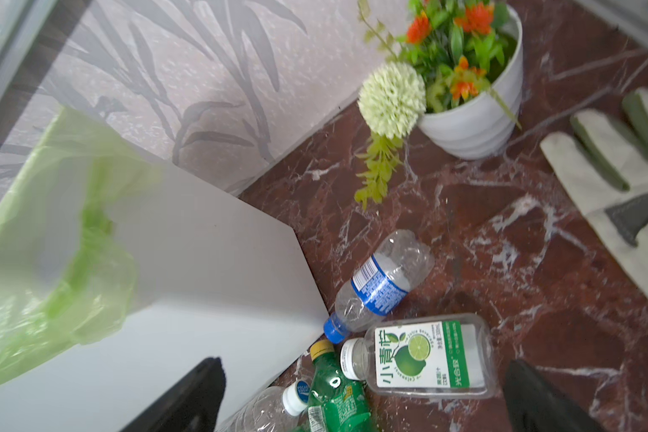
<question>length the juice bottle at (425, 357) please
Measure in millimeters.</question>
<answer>157 millimeters</answer>
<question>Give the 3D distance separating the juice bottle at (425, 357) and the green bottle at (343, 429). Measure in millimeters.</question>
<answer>119 millimeters</answer>
